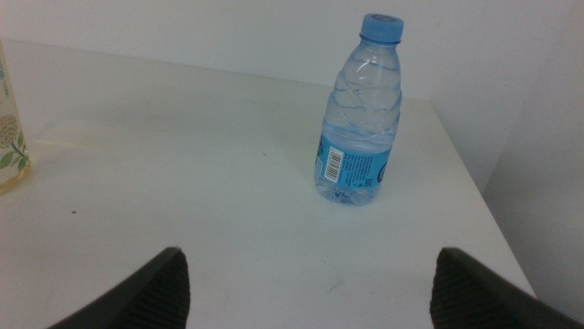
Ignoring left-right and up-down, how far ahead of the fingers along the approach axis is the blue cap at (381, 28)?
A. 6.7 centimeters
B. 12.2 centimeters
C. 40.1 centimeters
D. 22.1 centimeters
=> D
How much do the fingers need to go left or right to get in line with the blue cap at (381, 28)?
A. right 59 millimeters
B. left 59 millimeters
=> A
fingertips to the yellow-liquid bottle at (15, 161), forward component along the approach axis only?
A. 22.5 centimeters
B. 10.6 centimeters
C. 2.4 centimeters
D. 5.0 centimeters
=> A
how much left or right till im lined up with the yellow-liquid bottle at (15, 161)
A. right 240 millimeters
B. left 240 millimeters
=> B
